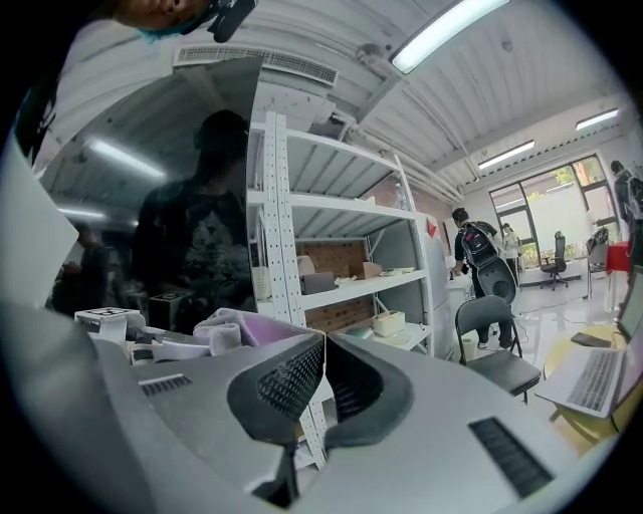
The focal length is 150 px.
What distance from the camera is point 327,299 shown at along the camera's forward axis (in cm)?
64.9

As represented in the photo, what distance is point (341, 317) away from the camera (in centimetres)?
152.8

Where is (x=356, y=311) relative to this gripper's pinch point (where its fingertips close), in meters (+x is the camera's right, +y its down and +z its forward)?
(0.349, 0.518, 1.503)

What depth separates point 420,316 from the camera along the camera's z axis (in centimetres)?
123.2

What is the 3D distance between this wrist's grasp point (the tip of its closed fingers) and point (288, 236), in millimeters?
525

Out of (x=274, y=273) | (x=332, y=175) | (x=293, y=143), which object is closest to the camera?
(x=274, y=273)

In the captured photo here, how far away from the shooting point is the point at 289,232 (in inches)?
23.44

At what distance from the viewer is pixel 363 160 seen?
1046 millimetres

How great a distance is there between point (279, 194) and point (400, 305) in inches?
57.04

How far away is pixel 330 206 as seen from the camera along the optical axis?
31.45 inches

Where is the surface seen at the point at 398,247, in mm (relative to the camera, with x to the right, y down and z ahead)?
(712, -122, 1393)

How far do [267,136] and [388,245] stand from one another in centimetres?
136.1

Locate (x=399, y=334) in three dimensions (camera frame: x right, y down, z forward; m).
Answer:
(0.572, 0.578, 1.036)

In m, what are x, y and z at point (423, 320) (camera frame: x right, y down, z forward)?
(0.906, 0.561, 1.206)

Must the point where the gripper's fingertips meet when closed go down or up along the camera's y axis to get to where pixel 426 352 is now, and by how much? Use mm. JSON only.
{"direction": "down", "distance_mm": 788}

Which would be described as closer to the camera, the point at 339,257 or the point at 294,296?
the point at 294,296

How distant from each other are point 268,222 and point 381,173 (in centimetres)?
117.7

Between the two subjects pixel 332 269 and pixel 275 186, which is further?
pixel 332 269

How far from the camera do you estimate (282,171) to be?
2.009ft

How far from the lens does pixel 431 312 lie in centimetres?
110.2

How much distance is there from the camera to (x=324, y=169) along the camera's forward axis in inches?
44.51

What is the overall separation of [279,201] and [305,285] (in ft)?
1.218

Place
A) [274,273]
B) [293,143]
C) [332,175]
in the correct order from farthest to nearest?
[332,175]
[293,143]
[274,273]

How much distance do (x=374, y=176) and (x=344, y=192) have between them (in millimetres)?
373

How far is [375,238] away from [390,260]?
11.58 inches

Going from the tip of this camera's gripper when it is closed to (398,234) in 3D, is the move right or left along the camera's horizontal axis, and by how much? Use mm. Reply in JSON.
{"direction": "right", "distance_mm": 718}

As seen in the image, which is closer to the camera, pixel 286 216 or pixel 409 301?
pixel 286 216
